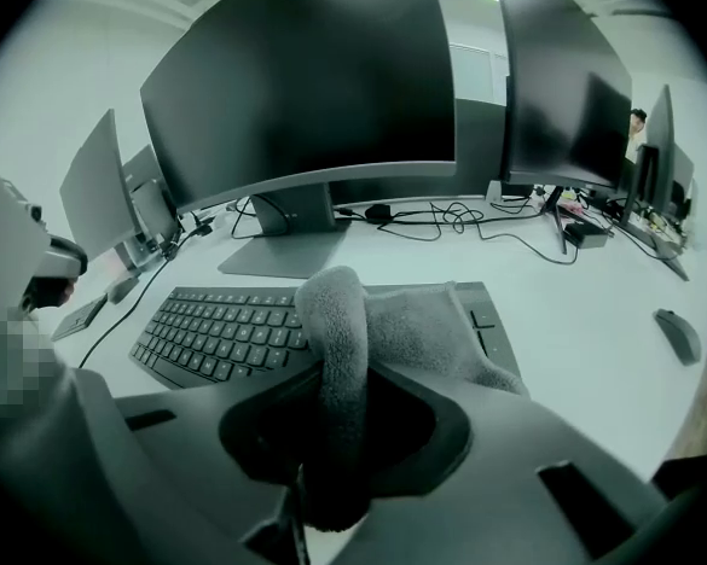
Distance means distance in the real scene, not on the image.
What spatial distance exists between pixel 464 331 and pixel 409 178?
16.66 inches

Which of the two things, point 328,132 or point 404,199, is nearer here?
point 328,132

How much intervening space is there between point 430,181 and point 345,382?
491 millimetres

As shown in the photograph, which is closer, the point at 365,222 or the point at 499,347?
the point at 499,347

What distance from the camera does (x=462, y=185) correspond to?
15.86 inches

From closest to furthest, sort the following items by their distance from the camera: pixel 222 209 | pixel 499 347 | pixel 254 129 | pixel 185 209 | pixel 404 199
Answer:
pixel 499 347, pixel 254 129, pixel 185 209, pixel 404 199, pixel 222 209

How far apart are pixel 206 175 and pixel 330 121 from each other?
0.245 m

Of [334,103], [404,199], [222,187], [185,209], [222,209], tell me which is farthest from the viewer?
[222,209]

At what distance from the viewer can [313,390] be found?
87 mm

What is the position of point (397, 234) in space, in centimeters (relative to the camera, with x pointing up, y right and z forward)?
(8.2, 7.5, 30.3)

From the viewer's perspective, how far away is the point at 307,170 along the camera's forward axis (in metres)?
0.209

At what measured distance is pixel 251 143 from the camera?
19.3cm

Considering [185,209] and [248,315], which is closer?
[248,315]

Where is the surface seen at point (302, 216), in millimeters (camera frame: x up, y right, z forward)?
(123, -95, 321)

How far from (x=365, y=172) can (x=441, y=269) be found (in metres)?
0.154

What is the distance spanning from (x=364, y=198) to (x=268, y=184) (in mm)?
290

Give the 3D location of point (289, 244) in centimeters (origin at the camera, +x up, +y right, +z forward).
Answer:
(6.8, -11.5, 31.3)

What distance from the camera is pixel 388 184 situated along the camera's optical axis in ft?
1.413

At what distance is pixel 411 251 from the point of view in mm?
263

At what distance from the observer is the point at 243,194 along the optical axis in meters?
0.249

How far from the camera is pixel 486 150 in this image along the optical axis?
32.9 cm

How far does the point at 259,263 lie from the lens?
281mm

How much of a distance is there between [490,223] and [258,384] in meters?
0.420
